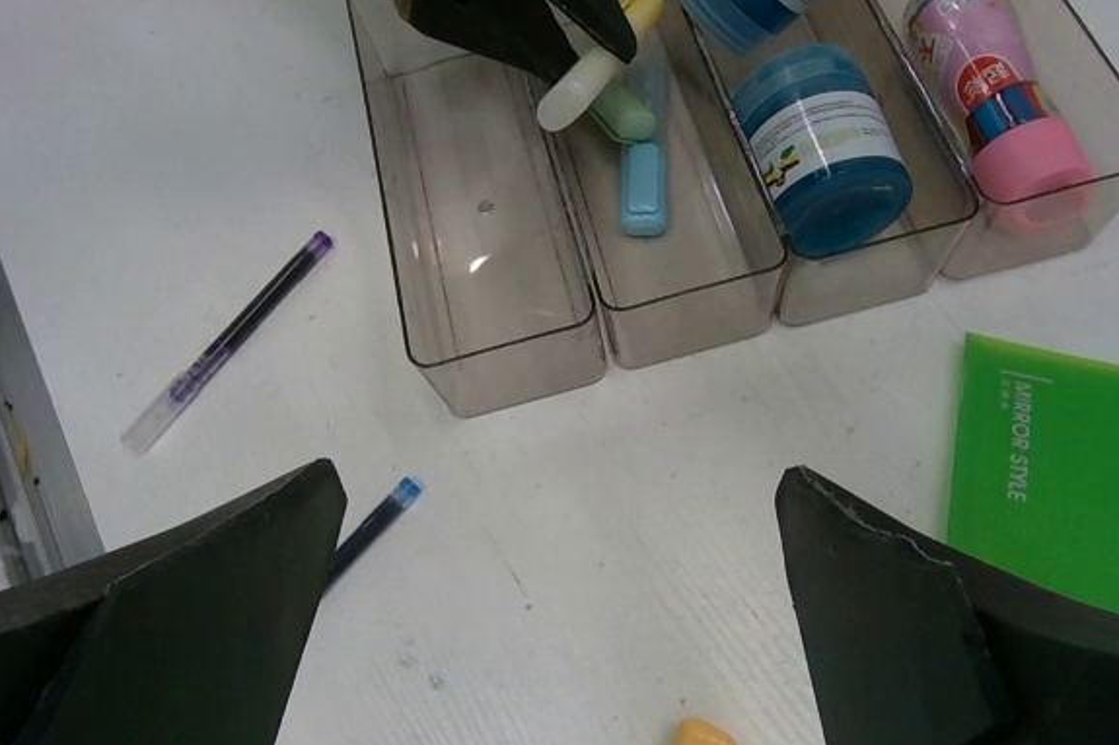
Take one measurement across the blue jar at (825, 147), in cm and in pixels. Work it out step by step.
Actual size ≈ 5.6 cm
Opposite edges: (763, 174), (886, 121)
Size in pixels = √((886 - 763)² + (174 - 121)²) = 134 px
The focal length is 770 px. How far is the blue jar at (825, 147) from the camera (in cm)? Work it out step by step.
Depth = focal length · actual size / size in pixels = 770 · 5.6 / 134 = 32.2 cm
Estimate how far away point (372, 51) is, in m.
0.409
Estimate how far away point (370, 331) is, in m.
0.378
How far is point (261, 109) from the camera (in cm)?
44.3
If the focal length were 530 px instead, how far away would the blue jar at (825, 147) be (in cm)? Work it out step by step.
Depth = focal length · actual size / size in pixels = 530 · 5.6 / 134 = 22.1 cm
